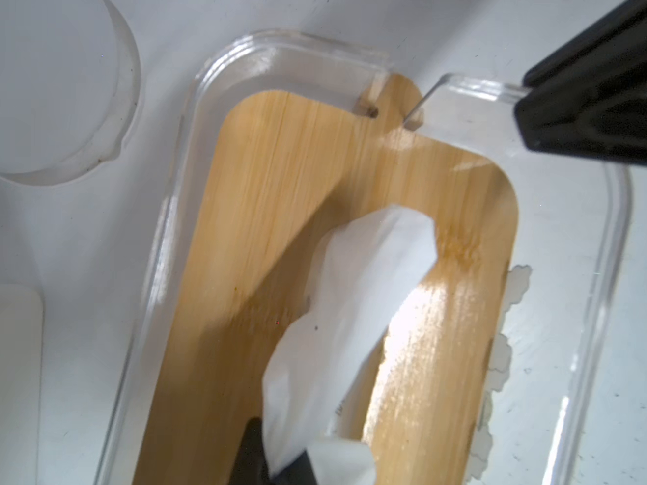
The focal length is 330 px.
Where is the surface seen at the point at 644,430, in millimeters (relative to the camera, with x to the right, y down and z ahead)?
(175, 98, 210)

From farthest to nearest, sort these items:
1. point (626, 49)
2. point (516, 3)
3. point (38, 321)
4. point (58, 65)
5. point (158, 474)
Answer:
point (516, 3) > point (38, 321) > point (58, 65) > point (158, 474) > point (626, 49)

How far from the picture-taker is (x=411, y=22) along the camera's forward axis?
0.683 ft

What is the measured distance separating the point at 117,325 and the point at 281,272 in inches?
5.61

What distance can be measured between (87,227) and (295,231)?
0.158 meters

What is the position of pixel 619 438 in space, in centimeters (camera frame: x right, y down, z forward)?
(16.2, 10.2, 20.9)

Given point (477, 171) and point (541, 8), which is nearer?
point (477, 171)

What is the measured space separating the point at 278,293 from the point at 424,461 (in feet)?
0.226

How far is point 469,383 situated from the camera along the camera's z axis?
115mm

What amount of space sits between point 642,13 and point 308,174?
0.079 meters

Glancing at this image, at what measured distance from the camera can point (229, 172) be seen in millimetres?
108

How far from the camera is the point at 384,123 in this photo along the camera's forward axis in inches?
4.51

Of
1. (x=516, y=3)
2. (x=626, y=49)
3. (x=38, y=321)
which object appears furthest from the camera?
(x=516, y=3)

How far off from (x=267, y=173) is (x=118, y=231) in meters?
0.135

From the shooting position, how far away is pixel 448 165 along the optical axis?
0.116 meters

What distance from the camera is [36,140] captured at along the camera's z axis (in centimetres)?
13.5

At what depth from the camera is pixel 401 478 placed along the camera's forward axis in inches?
4.33

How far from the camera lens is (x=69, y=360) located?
0.184 metres

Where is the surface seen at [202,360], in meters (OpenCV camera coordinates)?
(-0.039, 0.035, 0.101)

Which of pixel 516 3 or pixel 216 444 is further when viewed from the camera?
pixel 516 3

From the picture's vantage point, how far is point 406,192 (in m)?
0.115

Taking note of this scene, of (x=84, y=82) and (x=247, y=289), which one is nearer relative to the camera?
(x=247, y=289)

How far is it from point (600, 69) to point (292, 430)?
0.330 ft
